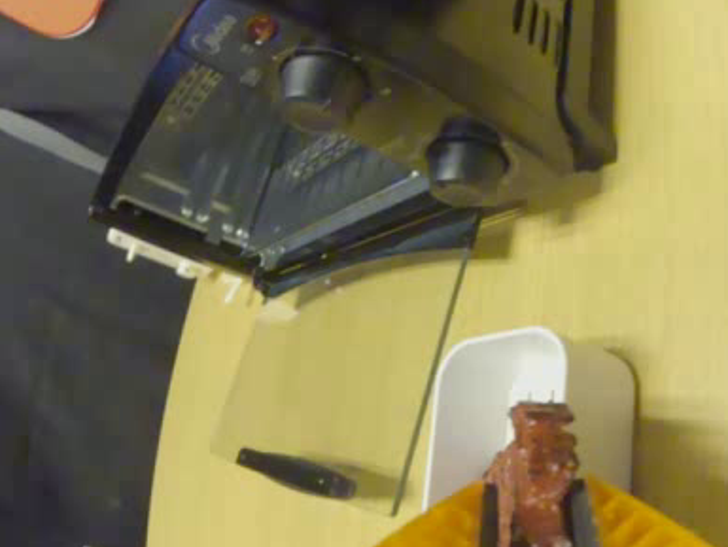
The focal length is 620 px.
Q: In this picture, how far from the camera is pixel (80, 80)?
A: about 935 mm
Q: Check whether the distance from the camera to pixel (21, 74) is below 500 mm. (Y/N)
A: N
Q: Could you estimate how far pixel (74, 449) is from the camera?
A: about 1166 mm
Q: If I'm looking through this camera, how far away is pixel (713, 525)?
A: about 163 mm
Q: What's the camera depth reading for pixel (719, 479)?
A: about 169 mm
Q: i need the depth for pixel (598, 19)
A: about 320 mm
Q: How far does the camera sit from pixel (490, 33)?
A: about 237 mm
